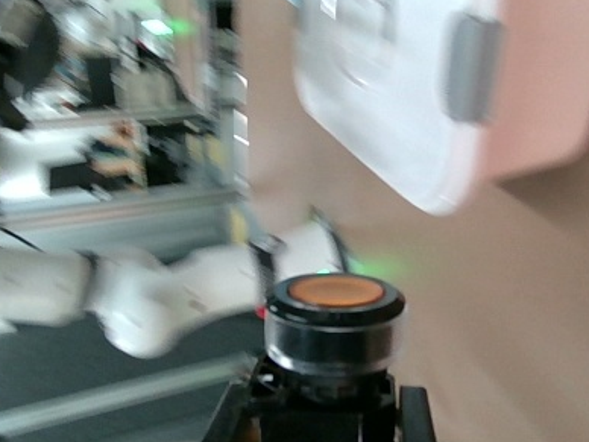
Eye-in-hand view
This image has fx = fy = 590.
Please compare the white box @ (396, 23) and the switch @ (331, 324) and say which is nearer to the camera. -> the switch
From this vantage point, how far off is the spot at (550, 333)? -> ~52.8 centimeters
From where the camera is, is the spot at (387, 211) the more distant one compared to the spot at (501, 347)? Yes or no? -> yes
For the spot at (260, 63) and the spot at (148, 395), which is farther from the camera? -> the spot at (148, 395)
From where the camera stands, is the spot at (491, 363) or the spot at (409, 81) closer? -> the spot at (409, 81)
Find the real distance, not the image one, between the spot at (550, 333) and the spot at (387, 211). -> ~33.8 centimeters
How far is the white box @ (396, 23) away from the switch @ (331, 324)? -> ~33.4 centimeters
Please estimate how far the spot at (501, 347) lies from the spot at (260, 63). -> ~93.8 centimeters
